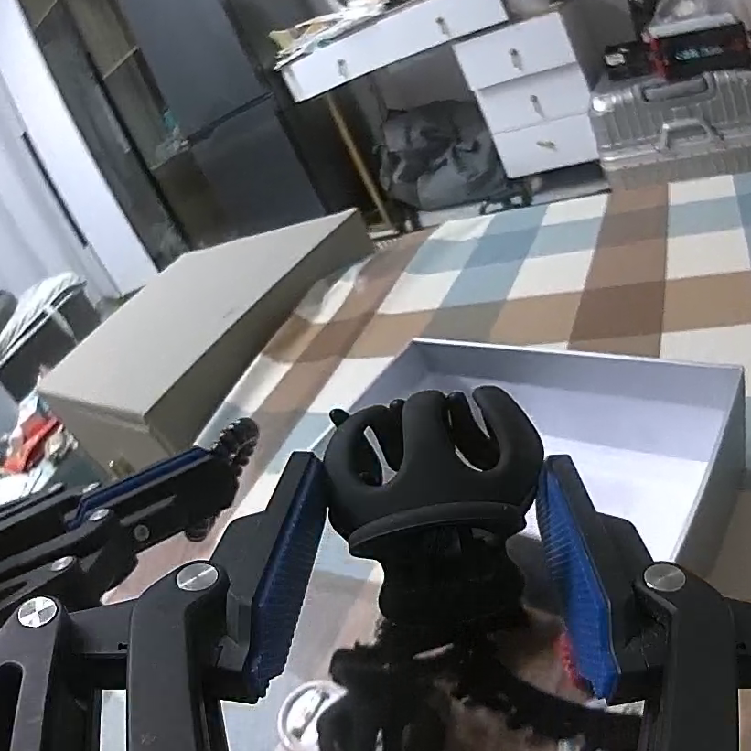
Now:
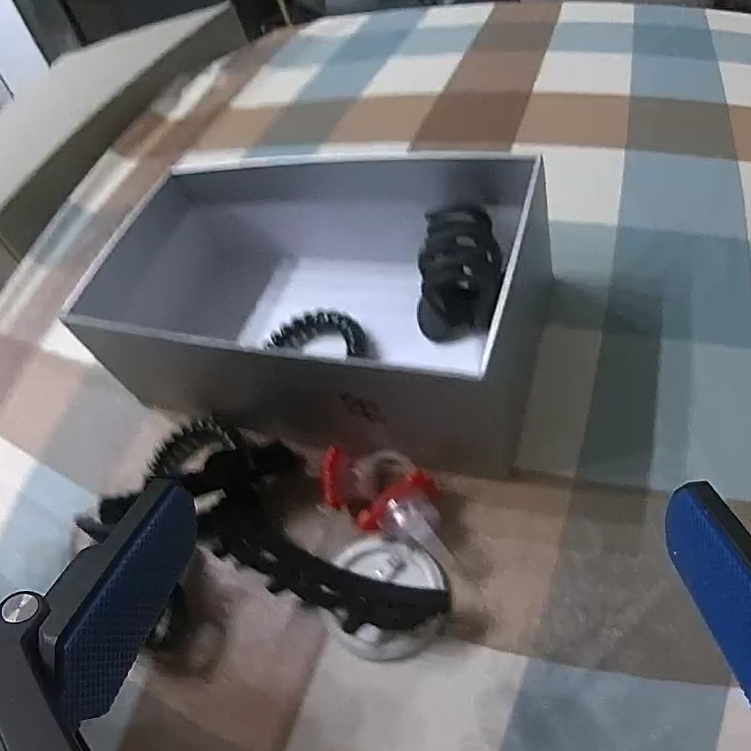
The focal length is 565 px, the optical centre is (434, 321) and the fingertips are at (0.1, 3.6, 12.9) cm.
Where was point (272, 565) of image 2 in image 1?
[508, 705]
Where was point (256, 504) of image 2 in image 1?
[490, 649]
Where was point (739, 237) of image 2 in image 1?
out of view
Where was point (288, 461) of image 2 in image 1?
[517, 625]
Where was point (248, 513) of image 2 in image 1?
[481, 658]
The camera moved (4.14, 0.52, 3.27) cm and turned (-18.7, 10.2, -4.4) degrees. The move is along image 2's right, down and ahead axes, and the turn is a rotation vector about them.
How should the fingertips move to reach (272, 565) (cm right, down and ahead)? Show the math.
Same point in image 1: (508, 705)
Lens distortion: too large to triangulate
Estimated depth ≈ 16.6 cm
Right of the camera ≈ -5.3 cm
Down from the camera ≈ 7.9 cm
From the fingertips = (right, down, depth) − fingertips = (-5.3, 7.9, 16.6) − (0.1, 3.6, 12.9) = (-5.4, 4.3, 3.7) cm
Would the fingertips close on that exact spot? no
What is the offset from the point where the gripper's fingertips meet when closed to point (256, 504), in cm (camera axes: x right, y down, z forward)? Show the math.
Same point in image 1: (490, 649)
Lens distortion: too large to triangulate
Estimated depth ≈ 19.3 cm
Right of the camera ≈ -6.6 cm
Down from the camera ≈ 6.7 cm
From the fingertips = (right, down, depth) − fingertips = (-6.6, 6.7, 19.3) − (0.1, 3.6, 12.9) = (-6.7, 3.1, 6.4) cm
Would the fingertips close on that exact spot? no
